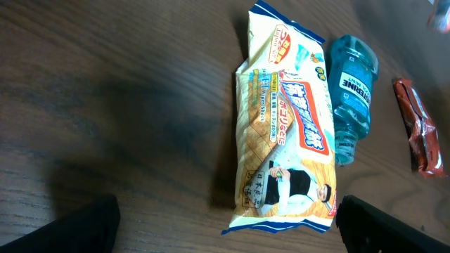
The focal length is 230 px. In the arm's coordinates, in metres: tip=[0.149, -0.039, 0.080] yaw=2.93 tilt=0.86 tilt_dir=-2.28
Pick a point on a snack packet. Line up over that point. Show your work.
Snack packet: at (285, 194)
Spot straight below the gripper: (165, 199)
Error right in the picture ≈ 0.077 m
Error up in the picture ≈ 0.005 m
Picture right, in the arm's axes = (cos(yaw), sin(yaw)) = (cos(2.93), sin(2.93)) = (-0.978, 0.210)
Picture up, in the arm's axes = (-sin(yaw), cos(yaw)) = (-0.210, -0.978)
Move = error right × picture right + error up × picture up = 0.077 × (-0.978, 0.210) + 0.005 × (-0.210, -0.978) = (-0.076, 0.011) m
Goal = tip + move = (0.149, -0.039) + (-0.076, 0.011) = (0.073, -0.028) m
Distance to move = √((-0.076)² + 0.011²) = 0.077 m
Lined up to begin with (within 0.02 m)? 0.077 ≥ 0.02, so no
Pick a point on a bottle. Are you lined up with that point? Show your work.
Bottle: at (354, 72)
Spot straight below the gripper: (165, 199)
Error right in the picture ≈ 0.210 m
Error up in the picture ≈ 0.148 m
Picture right, in the arm's axes = (cos(yaw), sin(yaw)) = (cos(2.93), sin(2.93)) = (-0.978, 0.210)
Picture up, in the arm's axes = (-sin(yaw), cos(yaw)) = (-0.210, -0.978)
Move = error right × picture right + error up × picture up = 0.210 × (-0.978, 0.210) + 0.148 × (-0.210, -0.978) = (-0.236, -0.101) m
Goal = tip + move = (0.149, -0.039) + (-0.236, -0.101) = (-0.087, -0.140) m
Distance to move = √((-0.236)² + (-0.101)²) = 0.257 m
Lined up (within 0.02 m)? 0.257 ≥ 0.02, so no
